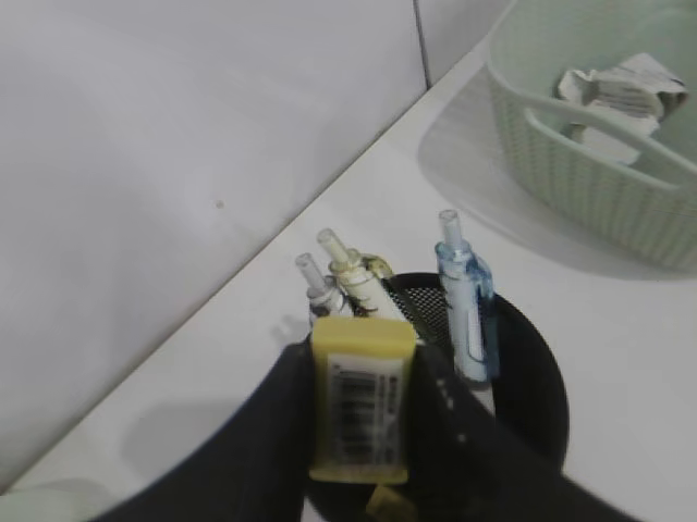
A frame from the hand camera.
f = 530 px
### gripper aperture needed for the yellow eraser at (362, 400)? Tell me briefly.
1.7 cm, roughly.

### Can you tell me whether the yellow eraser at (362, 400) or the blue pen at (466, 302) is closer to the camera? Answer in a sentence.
The yellow eraser is in front.

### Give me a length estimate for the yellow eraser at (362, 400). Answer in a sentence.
That's around 3.4 cm.

